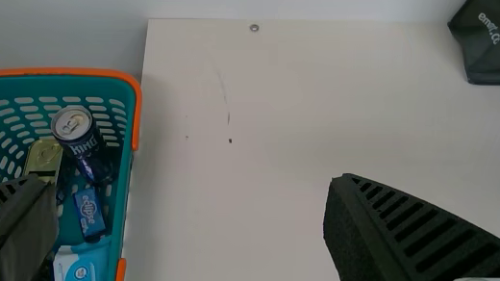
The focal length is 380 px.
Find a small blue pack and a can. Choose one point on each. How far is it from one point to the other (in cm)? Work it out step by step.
Small blue pack: at (80, 266), depth ~ 50.8 cm
Can: at (76, 133), depth ~ 49.1 cm
Offset across the image ~ 18.0 cm
Depth offset = 50.8 - 49.1 = 1.7 cm
Distance = sqrt(offset across the image**2 + depth offset**2) = sqrt(18.0**2 + 1.7**2) = 18.1 cm
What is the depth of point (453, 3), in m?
0.570
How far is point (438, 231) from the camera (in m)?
0.084
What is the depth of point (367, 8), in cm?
57.7
